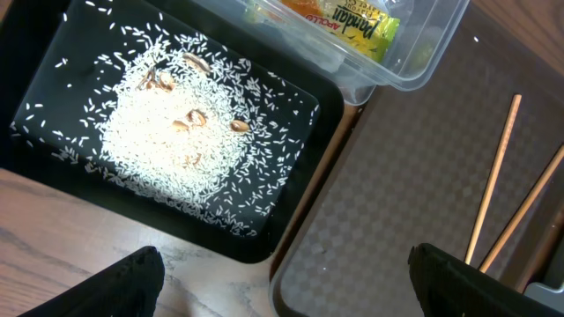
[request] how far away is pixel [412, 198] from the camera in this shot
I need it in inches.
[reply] around 13.3 inches
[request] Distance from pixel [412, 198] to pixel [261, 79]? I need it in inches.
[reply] around 8.8 inches
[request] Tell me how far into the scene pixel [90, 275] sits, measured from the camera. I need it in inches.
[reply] around 11.0 inches
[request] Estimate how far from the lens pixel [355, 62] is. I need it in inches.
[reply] around 8.3 inches
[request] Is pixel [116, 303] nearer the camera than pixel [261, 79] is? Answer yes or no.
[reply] yes
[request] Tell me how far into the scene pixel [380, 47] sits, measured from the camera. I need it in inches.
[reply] around 10.3 inches
